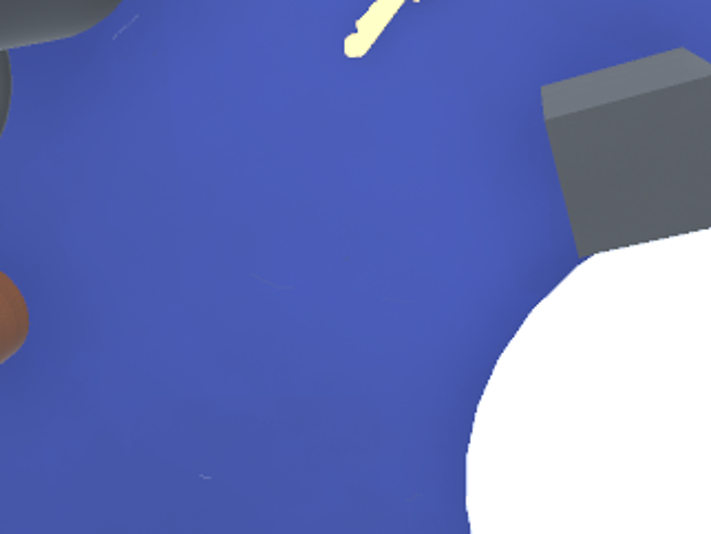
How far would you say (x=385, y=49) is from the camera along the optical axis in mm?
257

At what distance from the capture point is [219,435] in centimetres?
31.8

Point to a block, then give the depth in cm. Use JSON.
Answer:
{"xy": [645, 151], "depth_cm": 20.0}

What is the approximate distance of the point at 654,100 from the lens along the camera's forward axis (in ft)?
0.641

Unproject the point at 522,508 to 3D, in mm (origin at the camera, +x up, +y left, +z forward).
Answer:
(-83, -57, 290)

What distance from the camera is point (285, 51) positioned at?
26.3 centimetres

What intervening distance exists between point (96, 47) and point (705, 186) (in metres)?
0.192

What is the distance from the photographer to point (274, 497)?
0.324 meters

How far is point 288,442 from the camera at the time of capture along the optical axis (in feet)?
1.029

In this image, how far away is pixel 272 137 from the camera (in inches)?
10.77

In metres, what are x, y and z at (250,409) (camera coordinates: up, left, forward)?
(-0.053, 0.039, 0.312)

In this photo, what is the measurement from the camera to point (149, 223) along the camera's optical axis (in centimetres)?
29.3
